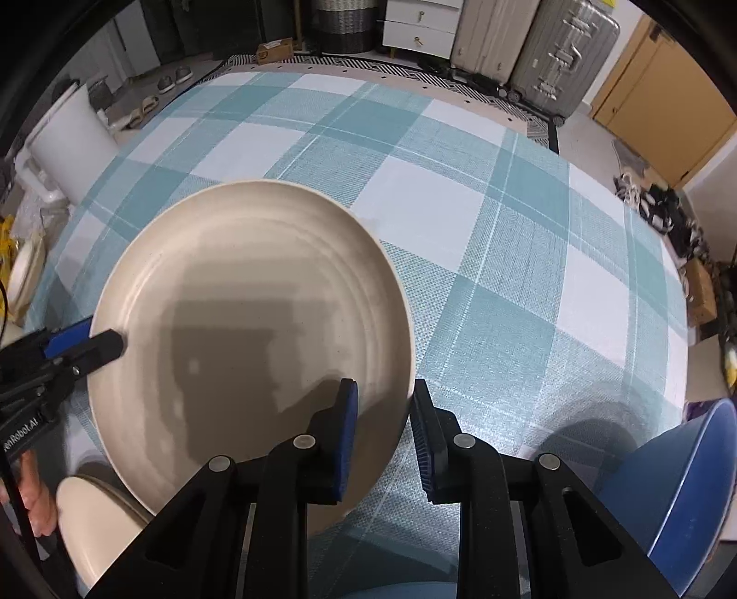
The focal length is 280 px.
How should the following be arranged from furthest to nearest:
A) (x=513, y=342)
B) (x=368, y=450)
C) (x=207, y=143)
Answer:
(x=207, y=143) → (x=513, y=342) → (x=368, y=450)

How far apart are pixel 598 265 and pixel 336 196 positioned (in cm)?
22.5

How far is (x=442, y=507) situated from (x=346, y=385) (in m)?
0.10

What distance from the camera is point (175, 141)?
8.10 inches

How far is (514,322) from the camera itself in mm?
167

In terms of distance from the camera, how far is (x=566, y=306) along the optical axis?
174 mm

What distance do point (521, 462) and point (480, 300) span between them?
11.6 centimetres

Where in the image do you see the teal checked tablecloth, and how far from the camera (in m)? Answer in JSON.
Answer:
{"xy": [484, 230], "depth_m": 0.186}

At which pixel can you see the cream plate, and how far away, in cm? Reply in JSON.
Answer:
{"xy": [248, 314], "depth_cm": 15.2}

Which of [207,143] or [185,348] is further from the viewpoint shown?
[207,143]

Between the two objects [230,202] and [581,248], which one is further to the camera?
[581,248]

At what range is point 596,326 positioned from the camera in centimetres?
17.1

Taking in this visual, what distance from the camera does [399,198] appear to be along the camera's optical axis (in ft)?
0.62

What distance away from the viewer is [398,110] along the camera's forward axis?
0.23 metres

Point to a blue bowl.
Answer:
(686,497)

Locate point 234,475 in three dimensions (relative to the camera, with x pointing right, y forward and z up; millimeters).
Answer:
(-42, 62, -44)

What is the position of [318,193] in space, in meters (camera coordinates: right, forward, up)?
(-0.037, 0.150, 0.073)

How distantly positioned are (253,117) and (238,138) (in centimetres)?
3.7

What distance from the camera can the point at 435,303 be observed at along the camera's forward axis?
16.6 centimetres

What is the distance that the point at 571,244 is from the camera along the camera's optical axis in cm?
19.1
